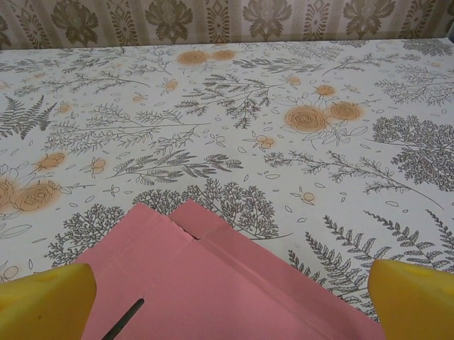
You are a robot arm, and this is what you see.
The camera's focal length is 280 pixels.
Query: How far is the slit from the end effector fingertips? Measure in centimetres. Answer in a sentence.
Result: I'd put it at 9.2 cm.
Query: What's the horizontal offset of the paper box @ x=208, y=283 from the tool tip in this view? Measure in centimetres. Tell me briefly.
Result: Roughly 1.2 cm left.
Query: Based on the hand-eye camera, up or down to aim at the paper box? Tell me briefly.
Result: Down in the wrist-cam view.
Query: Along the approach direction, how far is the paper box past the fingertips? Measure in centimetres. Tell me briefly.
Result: Around 4.6 cm to go.
